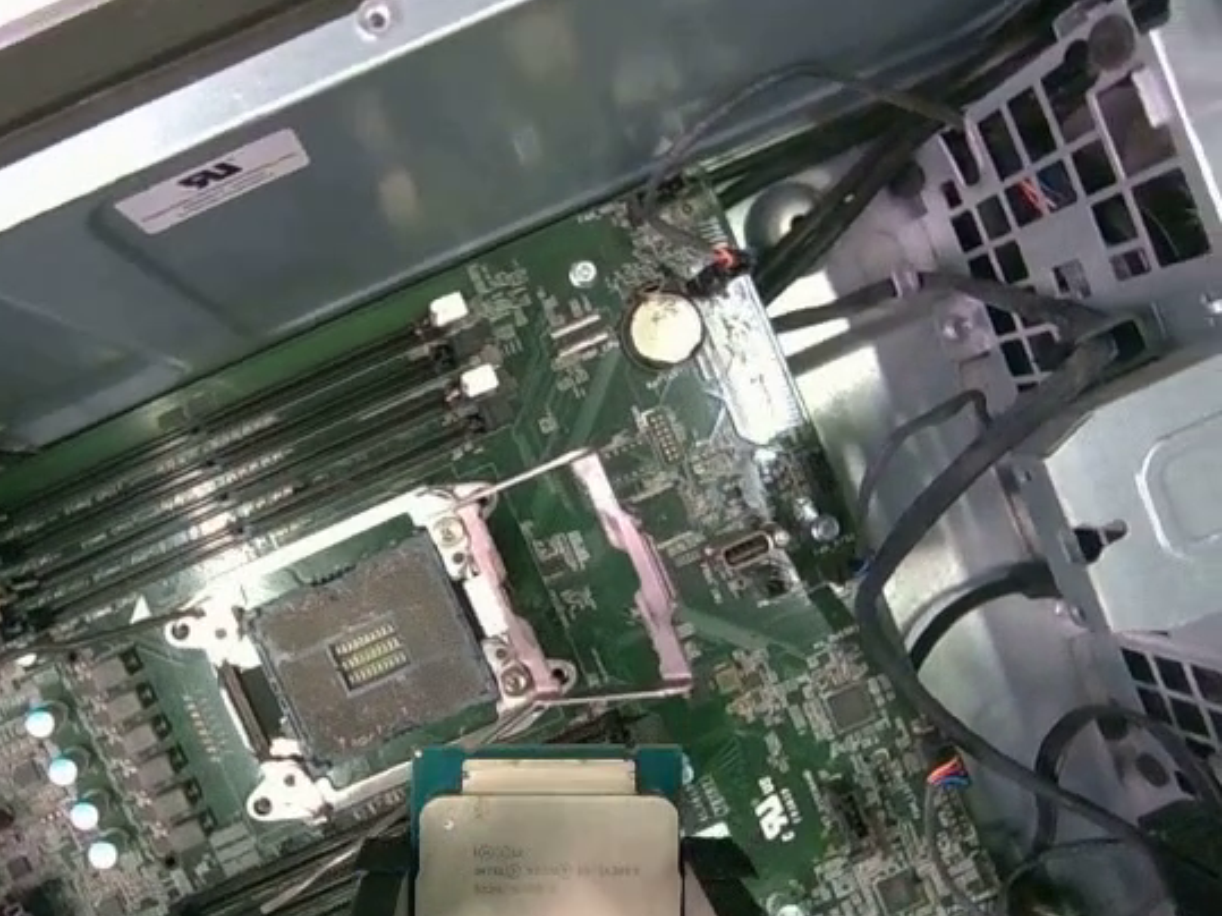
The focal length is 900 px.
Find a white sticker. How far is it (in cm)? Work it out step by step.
Position in the image: (277, 155)
Edge pixels: (131, 220), (300, 143)
Span in the image = sqrt((300 - 131)^2 + (220 - 143)^2) = 186 px
Actual span ≈ 3.0 cm
Depth = focal length * actual span / span in the image = 900 * 3.0 / 186 = 14.5 cm
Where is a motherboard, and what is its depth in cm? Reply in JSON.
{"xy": [524, 504], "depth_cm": 26.0}
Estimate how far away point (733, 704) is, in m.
0.27
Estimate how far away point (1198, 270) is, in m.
0.19
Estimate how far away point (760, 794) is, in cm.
26.6
